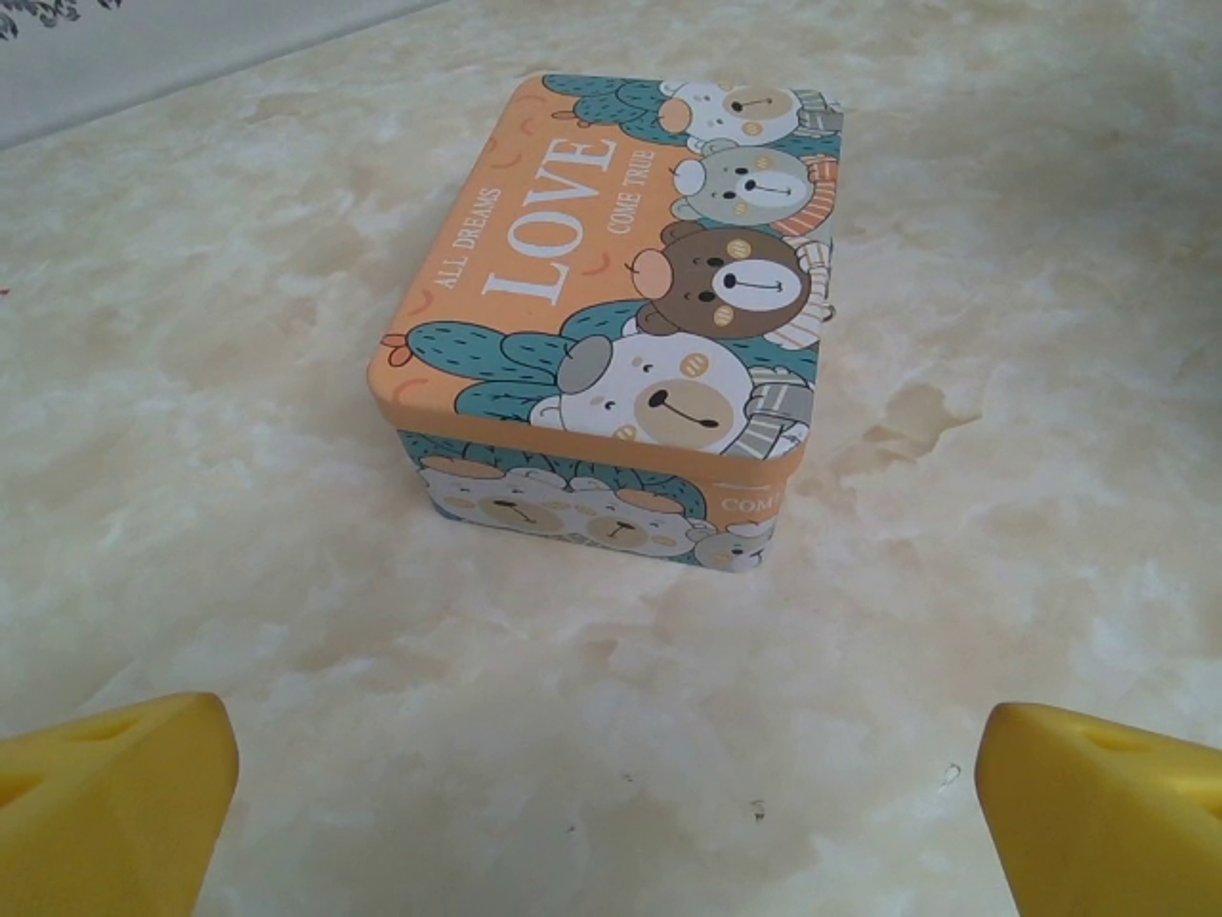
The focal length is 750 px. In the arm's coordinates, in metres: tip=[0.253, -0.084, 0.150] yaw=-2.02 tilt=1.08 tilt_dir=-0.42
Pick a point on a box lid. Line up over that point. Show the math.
Box lid: pixel (617, 304)
Spot straight below the gripper: (631, 883)
Gap right in the image ≈ 0.001 m
Gap up in the image ≈ 0.147 m
Image right, in the arm's axes = (cos(yaw), sin(yaw)) = (cos(-2.02), sin(-2.02)) = (-0.434, -0.901)
Image up, in the arm's axes = (-sin(yaw), cos(yaw)) = (0.901, -0.434)
Move = gap right × image right + gap up × image up = 0.001 × (-0.434, -0.901) + 0.147 × (0.901, -0.434) = (0.132, -0.065) m
Goal = tip + move = (0.253, -0.084) + (0.132, -0.065) = (0.385, -0.149) m
Distance to move = √(0.132² + (-0.065)²) = 0.147 m
Lined up already (within 0.02 m)? 0.147 ≥ 0.02, so no
